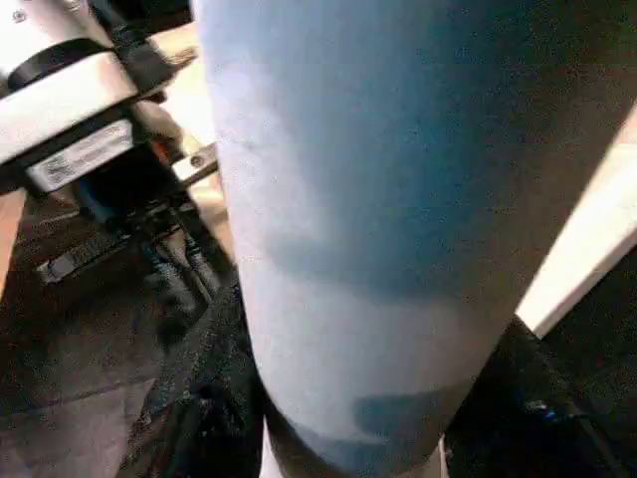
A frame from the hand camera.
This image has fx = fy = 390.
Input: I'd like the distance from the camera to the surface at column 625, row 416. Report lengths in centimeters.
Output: 21.7 cm.
